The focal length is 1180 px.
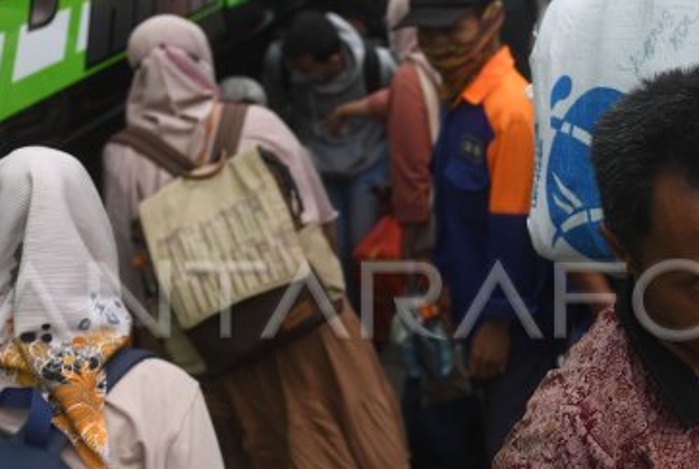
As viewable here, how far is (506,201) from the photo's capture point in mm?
2882

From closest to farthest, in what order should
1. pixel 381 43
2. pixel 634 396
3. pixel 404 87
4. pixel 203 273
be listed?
pixel 634 396 → pixel 203 273 → pixel 404 87 → pixel 381 43

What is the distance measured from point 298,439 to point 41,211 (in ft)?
4.57

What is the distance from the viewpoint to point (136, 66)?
3.23 metres

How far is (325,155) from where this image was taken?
475cm

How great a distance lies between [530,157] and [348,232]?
201cm

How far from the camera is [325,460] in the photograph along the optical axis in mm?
3145

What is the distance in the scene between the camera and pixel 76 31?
3219 mm

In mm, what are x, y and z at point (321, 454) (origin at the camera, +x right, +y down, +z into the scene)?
(-74, 591, 3141)

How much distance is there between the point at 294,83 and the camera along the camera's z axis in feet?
16.0

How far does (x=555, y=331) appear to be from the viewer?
3.05 m

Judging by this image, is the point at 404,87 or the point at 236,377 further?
the point at 404,87

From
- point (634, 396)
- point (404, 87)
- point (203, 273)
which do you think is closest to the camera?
point (634, 396)

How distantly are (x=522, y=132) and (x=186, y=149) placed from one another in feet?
2.93

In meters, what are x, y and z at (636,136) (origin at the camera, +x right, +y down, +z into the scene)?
(0.33, -0.11, 1.33)

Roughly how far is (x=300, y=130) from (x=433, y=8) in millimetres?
1816

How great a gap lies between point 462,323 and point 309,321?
1.46 feet

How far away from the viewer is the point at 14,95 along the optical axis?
2835mm

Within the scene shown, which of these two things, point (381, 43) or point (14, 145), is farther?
point (381, 43)

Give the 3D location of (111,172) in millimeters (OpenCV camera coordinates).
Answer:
(-629, -161, 3198)

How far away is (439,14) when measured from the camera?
3.10m

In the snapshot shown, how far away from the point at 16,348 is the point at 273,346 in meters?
1.13

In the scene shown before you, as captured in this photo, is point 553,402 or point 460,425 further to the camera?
point 460,425
